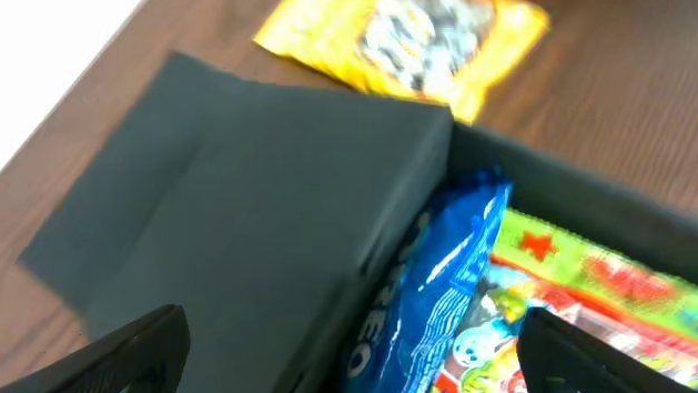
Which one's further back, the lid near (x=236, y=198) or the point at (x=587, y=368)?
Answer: The lid near (x=236, y=198).
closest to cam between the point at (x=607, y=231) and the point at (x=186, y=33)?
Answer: The point at (x=607, y=231).
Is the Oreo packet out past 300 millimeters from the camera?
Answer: No.
